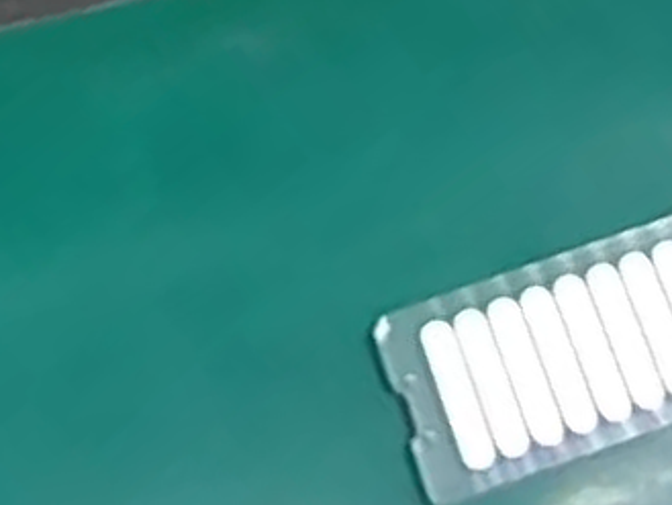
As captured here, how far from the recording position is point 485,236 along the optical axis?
498 millimetres

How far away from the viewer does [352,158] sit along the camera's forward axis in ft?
1.67

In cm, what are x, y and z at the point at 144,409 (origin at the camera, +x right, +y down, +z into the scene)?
(-6.6, 5.5, 49.1)

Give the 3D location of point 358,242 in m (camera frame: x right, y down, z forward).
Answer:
(0.008, -0.004, 0.502)

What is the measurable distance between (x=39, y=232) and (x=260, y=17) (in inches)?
4.40

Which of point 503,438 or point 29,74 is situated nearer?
point 503,438

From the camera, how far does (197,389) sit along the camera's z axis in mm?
492

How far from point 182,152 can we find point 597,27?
0.522ft

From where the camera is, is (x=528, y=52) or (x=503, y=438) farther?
(x=528, y=52)

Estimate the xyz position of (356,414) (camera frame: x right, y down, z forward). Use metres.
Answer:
(0.007, 0.056, 0.484)

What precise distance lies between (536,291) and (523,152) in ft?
0.20

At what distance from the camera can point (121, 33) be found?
524mm

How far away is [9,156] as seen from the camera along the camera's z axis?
516 millimetres

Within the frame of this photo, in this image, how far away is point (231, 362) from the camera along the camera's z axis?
1.619ft

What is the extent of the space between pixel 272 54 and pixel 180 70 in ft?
0.11

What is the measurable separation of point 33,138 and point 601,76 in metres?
0.21

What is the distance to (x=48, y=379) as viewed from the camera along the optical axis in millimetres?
496

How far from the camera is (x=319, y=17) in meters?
0.52

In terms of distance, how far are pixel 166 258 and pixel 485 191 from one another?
4.60 inches

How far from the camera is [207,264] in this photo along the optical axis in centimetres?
50.3

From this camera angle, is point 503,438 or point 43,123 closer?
point 503,438
